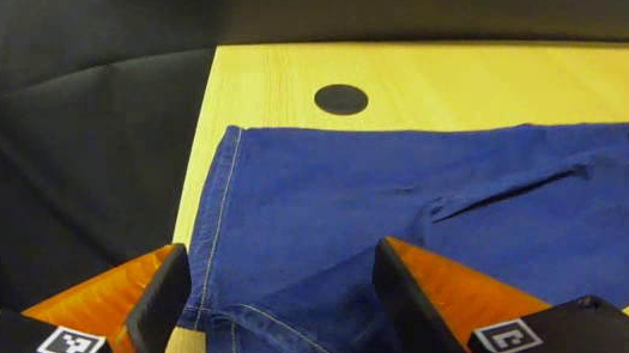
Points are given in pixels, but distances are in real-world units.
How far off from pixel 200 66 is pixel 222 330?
36.9 cm

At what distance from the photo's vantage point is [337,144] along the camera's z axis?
0.299 m

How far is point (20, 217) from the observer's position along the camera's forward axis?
0.390 meters

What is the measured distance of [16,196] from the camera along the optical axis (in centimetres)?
39.1

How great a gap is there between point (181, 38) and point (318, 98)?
19.3cm

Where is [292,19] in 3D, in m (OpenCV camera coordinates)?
(-0.024, -0.207, 0.413)

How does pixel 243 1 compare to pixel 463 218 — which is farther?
pixel 243 1

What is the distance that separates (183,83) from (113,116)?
113mm

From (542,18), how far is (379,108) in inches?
13.23

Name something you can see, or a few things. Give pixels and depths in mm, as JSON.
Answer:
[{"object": "pale yellow wooden worktop", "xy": [507, 75], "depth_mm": 414}, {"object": "dark blue denim jeans", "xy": [458, 215], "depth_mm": 248}]

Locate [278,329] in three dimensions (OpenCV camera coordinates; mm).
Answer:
(-16, 92, 186)

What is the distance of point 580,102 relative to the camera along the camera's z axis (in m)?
0.384

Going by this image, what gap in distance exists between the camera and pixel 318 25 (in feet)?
1.398

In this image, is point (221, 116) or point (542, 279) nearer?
point (542, 279)

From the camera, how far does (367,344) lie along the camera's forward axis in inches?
7.11

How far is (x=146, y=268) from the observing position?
129mm

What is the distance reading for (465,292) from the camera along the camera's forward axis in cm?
11.3

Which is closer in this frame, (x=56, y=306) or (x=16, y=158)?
(x=56, y=306)
